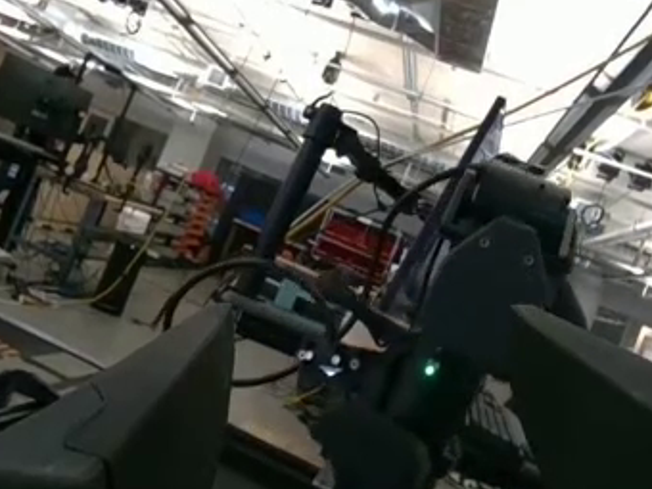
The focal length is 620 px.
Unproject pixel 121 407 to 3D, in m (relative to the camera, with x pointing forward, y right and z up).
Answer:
(0.068, -0.022, -0.018)

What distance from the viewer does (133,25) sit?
4.918 metres

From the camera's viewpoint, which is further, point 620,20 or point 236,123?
point 236,123

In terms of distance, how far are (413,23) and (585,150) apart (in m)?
1.912

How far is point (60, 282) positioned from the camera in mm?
3776

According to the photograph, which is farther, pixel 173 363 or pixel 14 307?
pixel 14 307

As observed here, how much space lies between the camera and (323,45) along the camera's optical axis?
15.810 ft

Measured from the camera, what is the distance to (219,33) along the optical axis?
491.1 centimetres

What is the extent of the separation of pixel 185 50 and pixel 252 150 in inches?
38.63

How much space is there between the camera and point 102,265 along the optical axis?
13.702 ft

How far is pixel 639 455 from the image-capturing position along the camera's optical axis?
2.78 inches

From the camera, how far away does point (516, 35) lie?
3759mm

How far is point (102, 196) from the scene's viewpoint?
4.010m

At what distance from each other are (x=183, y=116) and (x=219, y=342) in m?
5.091

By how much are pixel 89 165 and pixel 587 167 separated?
3704 mm

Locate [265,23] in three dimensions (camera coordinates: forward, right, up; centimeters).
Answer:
(483.5, -48.2, 174.3)

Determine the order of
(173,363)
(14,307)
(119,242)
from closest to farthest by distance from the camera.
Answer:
(173,363) < (14,307) < (119,242)

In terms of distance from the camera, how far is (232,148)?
4.988 metres

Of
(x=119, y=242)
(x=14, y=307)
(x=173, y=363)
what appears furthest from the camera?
(x=119, y=242)

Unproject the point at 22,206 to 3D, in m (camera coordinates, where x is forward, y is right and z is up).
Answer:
(3.921, -1.949, 0.246)

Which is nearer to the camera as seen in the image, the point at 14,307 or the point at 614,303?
the point at 14,307

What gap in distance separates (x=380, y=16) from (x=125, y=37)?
235.4cm

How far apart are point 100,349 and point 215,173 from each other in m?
2.169
